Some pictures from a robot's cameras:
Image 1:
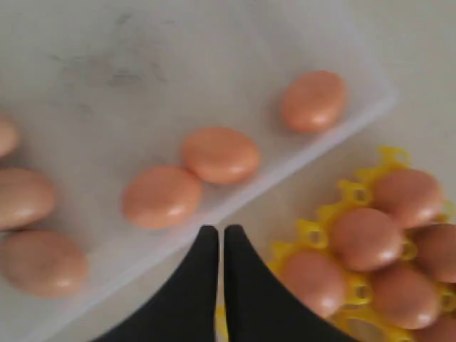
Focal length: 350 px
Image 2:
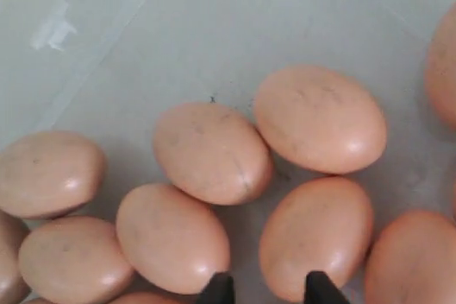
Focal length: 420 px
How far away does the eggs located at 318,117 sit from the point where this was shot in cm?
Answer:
About 16.3 cm.
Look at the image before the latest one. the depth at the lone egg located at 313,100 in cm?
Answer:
About 26.6 cm.
